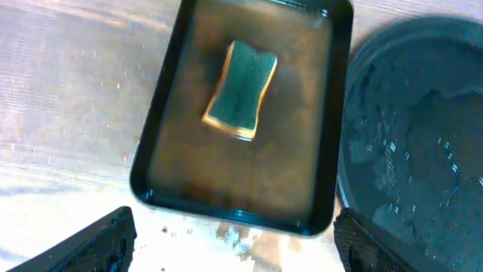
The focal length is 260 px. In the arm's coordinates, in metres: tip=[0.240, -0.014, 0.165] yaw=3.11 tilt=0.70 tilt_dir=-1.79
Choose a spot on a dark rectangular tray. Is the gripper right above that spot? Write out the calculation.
Dark rectangular tray: pixel (315, 0)
Where the gripper would land: (207, 201)
Error right in the picture: about 0.122 m
Error up in the picture: about 0.235 m
Picture right, in the arm's axes = (cos(yaw), sin(yaw)) = (cos(3.11), sin(3.11)) = (-1.000, 0.032)
Picture up, in the arm's axes = (-sin(yaw), cos(yaw)) = (-0.032, -1.000)
Move = error right * picture right + error up * picture up = 0.122 * (-1.000, 0.032) + 0.235 * (-0.032, -1.000) = (-0.130, -0.231) m
Goal = tip + move = (0.240, -0.014) + (-0.130, -0.231) = (0.110, -0.245) m
Length of the move = sqrt((-0.130)^2 + (-0.231)^2) = 0.265 m
Lined up (within 0.02 m)? 0.265 >= 0.02, so no
